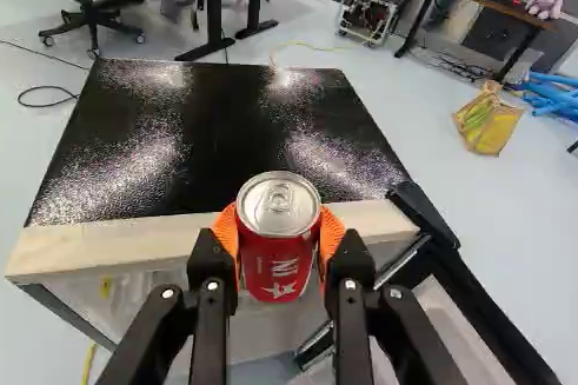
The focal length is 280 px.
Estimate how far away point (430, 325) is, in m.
0.109
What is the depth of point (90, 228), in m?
0.283
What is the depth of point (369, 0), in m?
2.550
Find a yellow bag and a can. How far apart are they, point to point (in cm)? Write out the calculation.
Yellow bag: pixel (486, 121), depth ≈ 180.6 cm
Can: pixel (277, 201), depth ≈ 18.6 cm
Offset across the image ≈ 138.6 cm
Depth offset = 180.6 - 18.6 = 162.0 cm
Total distance = sqrt(offset across the image^2 + depth offset^2) = sqrt(138.6^2 + 162.0^2) = 213.2 cm
